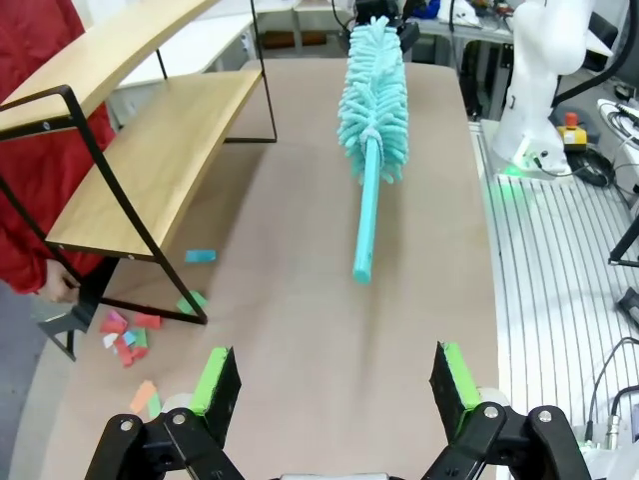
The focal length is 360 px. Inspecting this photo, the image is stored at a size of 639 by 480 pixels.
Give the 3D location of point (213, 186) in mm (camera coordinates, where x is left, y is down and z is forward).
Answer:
(206, -111, 644)

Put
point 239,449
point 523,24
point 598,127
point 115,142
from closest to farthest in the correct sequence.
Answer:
point 239,449
point 115,142
point 523,24
point 598,127

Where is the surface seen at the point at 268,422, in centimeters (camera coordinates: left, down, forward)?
(6.7, 20.9, 39.4)

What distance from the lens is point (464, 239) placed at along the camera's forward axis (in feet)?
1.752

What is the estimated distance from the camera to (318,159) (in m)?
0.665

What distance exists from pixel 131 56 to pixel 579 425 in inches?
30.95

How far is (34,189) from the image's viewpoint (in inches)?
19.21

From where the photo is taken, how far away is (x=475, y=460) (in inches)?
2.87

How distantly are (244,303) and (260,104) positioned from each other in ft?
1.704

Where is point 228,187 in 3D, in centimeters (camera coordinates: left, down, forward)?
(17.6, -10.7, 63.9)

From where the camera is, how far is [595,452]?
1.119ft

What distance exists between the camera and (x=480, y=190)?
1.958ft

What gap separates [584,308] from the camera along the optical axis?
58.7 centimetres

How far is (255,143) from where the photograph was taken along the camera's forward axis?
2.337 ft

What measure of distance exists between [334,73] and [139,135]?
1.879ft

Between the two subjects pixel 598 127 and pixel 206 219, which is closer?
pixel 206 219

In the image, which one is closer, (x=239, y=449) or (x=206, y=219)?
(x=239, y=449)

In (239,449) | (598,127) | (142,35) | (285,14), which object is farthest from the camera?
(285,14)

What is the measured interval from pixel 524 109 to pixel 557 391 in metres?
0.612

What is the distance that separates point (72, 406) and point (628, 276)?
1094 millimetres

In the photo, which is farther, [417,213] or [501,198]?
[501,198]

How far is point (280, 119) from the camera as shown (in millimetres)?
759

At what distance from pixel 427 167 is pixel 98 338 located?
0.630 metres
